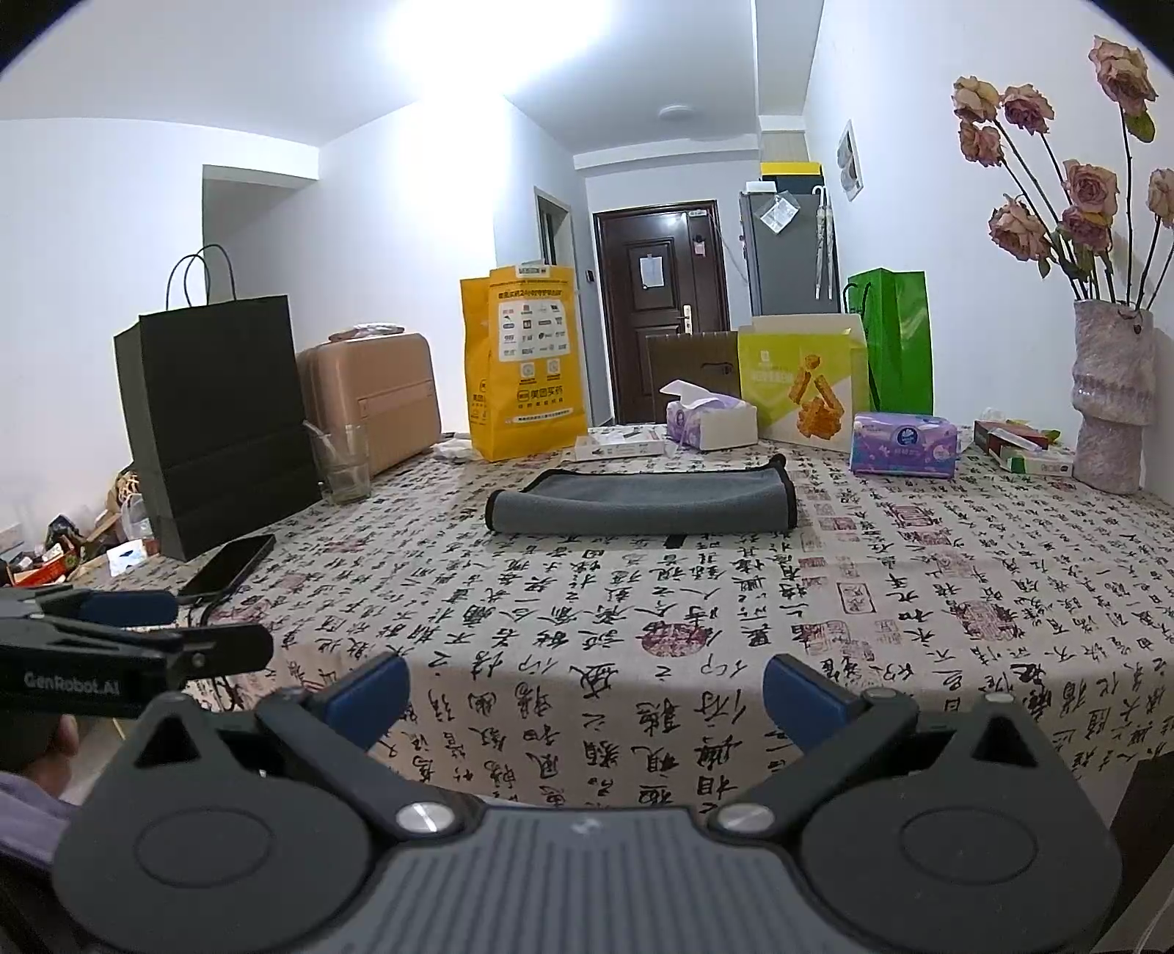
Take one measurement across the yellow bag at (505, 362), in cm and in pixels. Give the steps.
Physical size ≈ 19.2 cm
Endpoints: (465, 366), (579, 357)
Size in the image = sqrt((579 - 465)^2 + (366 - 357)^2) = 114 px
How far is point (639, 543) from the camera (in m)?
0.48
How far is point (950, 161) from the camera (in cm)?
93.9
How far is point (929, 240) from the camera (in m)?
1.26
